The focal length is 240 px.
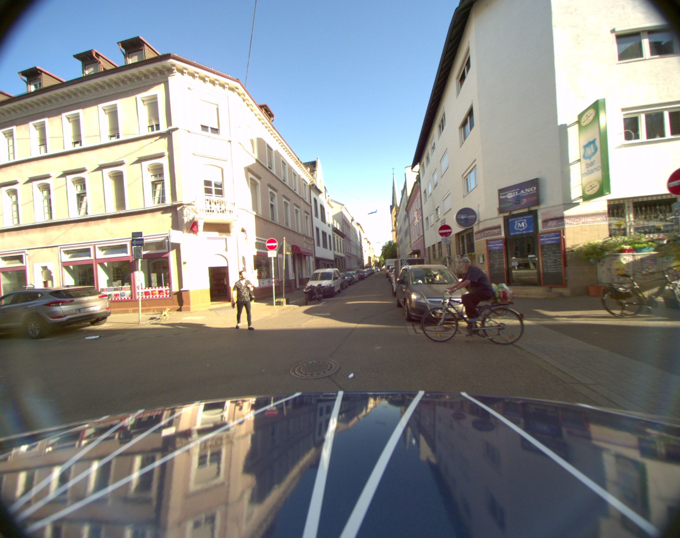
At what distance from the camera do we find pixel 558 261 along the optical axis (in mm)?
8613

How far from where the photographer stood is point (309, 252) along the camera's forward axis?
21.4m

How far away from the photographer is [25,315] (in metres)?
7.67

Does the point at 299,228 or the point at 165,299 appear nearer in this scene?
the point at 165,299

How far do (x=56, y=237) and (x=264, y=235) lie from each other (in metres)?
10.5

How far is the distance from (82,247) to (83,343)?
834cm

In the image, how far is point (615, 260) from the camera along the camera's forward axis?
786cm

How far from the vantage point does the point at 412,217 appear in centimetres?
3802

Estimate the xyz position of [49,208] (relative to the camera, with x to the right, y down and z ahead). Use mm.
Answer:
(-15806, -3420, 12918)

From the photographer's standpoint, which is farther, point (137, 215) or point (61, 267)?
point (61, 267)

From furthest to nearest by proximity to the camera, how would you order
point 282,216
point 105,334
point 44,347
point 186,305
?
1. point 282,216
2. point 186,305
3. point 105,334
4. point 44,347

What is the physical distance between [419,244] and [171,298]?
2683 cm

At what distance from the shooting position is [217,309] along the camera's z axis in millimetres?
11798

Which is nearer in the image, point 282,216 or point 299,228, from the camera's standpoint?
point 282,216

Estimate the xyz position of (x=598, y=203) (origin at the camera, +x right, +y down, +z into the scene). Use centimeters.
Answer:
(889, -234, 826)

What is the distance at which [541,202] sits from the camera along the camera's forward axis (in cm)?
889

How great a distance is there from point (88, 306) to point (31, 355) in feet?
8.58

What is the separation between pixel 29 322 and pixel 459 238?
19519 mm

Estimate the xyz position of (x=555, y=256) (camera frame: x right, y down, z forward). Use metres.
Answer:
(7.76, -0.53, 8.66)

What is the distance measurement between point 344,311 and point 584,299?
26.9 ft

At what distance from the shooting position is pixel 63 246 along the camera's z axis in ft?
41.1

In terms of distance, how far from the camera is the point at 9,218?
13374 mm

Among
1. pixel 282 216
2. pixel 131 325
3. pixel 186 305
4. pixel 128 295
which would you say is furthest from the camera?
pixel 282 216
